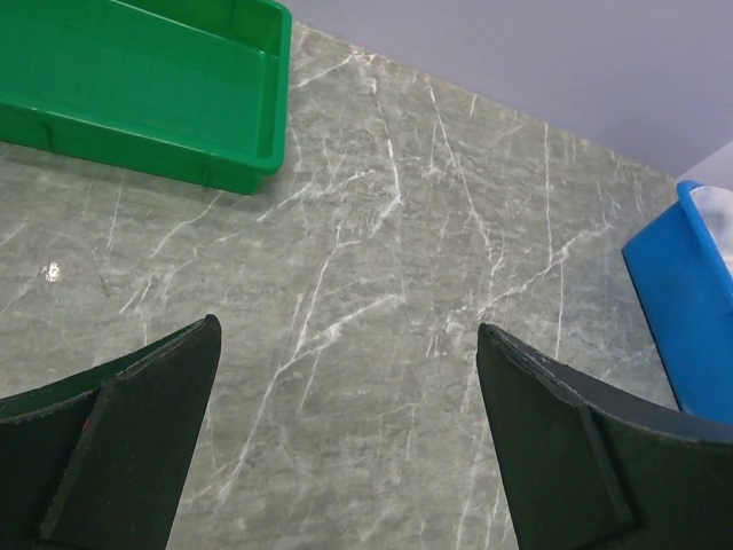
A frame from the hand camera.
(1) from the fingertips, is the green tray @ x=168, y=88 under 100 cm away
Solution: Yes
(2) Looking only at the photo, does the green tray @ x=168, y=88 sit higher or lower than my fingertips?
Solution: Higher
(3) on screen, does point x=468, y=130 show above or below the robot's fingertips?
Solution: Above
